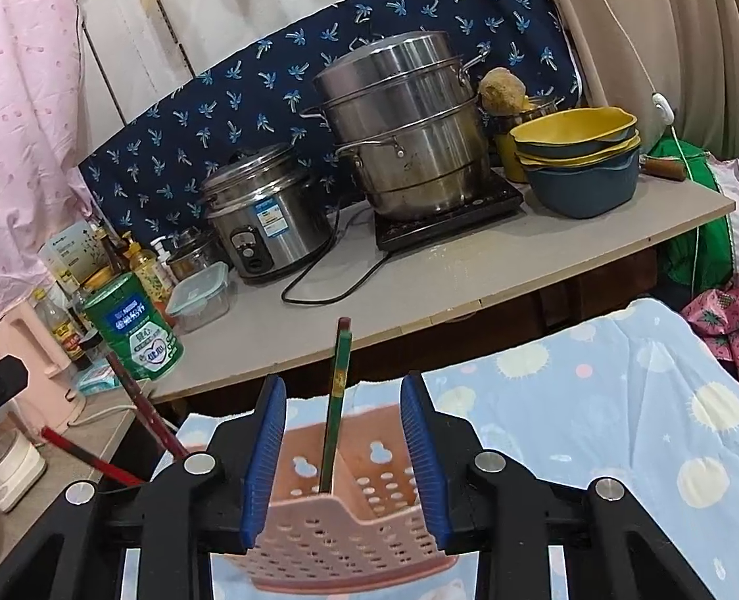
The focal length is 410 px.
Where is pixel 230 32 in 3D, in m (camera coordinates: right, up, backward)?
(-0.385, 0.761, -0.928)

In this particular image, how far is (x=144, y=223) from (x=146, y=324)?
620 mm

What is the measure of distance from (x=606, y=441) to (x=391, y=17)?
0.99 meters

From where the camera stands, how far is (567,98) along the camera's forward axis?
2.634 ft

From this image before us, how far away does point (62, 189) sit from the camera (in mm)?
915

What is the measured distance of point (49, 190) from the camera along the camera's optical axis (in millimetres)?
867

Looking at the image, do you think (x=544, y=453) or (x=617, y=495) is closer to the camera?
(x=617, y=495)

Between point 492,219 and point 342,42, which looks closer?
point 492,219

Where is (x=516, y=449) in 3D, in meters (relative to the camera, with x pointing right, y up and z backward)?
(0.138, -0.139, -0.346)

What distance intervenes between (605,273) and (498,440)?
45.3 cm

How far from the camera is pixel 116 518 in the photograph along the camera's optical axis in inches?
2.47

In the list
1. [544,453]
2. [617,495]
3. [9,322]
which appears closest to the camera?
[617,495]

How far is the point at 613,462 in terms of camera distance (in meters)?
0.29

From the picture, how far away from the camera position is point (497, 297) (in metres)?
0.54

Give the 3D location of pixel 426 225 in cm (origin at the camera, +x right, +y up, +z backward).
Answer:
(10.2, 13.1, -71.4)

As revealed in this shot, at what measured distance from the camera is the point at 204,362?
67.5 centimetres

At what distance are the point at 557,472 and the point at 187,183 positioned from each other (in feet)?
3.69

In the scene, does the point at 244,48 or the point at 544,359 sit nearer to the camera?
the point at 544,359

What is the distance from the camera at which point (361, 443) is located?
0.27 m

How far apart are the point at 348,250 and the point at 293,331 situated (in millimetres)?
276

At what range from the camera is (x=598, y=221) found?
1.924 feet

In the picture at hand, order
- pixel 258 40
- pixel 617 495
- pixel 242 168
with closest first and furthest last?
1. pixel 617 495
2. pixel 242 168
3. pixel 258 40

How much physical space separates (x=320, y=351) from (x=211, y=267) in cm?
48.5
